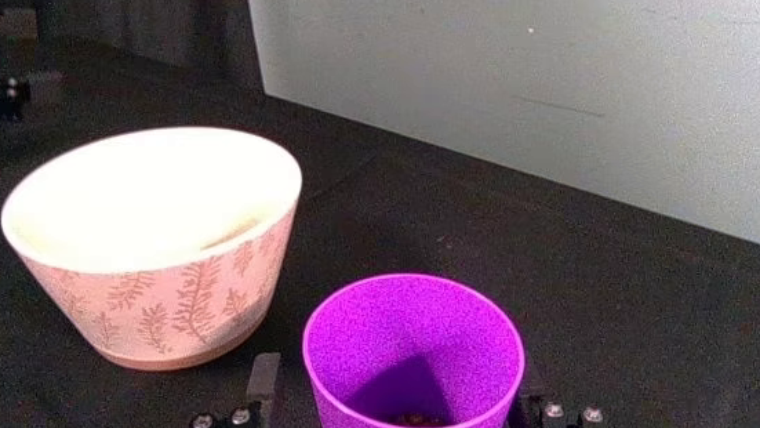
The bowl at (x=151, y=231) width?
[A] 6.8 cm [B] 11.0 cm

[B] 11.0 cm

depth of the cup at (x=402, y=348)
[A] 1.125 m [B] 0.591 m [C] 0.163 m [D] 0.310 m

[C] 0.163 m

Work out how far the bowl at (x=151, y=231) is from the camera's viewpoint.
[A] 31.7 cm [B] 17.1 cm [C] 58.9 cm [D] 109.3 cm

[A] 31.7 cm

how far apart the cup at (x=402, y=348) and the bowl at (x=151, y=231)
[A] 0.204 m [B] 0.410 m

[A] 0.204 m

